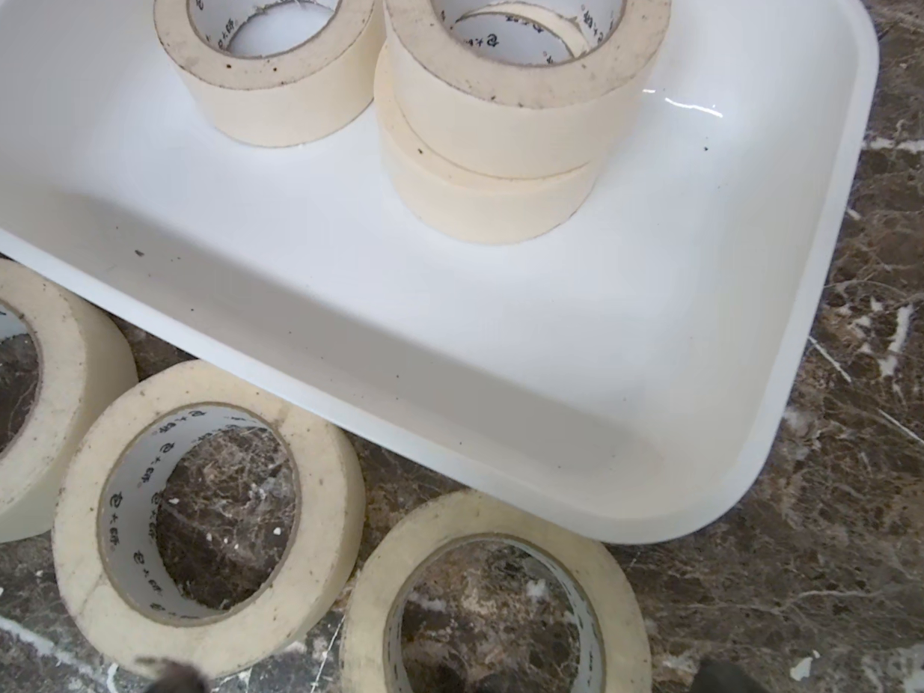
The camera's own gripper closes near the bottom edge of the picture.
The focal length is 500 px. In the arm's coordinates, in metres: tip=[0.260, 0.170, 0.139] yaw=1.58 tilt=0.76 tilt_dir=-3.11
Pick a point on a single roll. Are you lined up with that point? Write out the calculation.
Single roll: at (273, 106)
Spot straight below the gripper: (460, 622)
Error right in the image ≈ -0.094 m
Error up in the image ≈ 0.226 m
Image right, in the arm's axes = (cos(yaw), sin(yaw)) = (cos(1.58), sin(1.58)) = (-0.009, 1.000)
Image up, in the arm's axes = (-sin(yaw), cos(yaw)) = (-1.000, -0.009)
Move = error right × image right + error up × image up = -0.094 × (-0.009, 1.000) + 0.226 × (-1.000, -0.009) = (-0.225, -0.096) m
New position = tip + move = (0.260, 0.170) + (-0.225, -0.096) = (0.035, 0.074) m
Length of the move = √((-0.225)² + (-0.096)²) = 0.245 m
Lined up (within 0.02 m)? 0.245 ≥ 0.02, so no
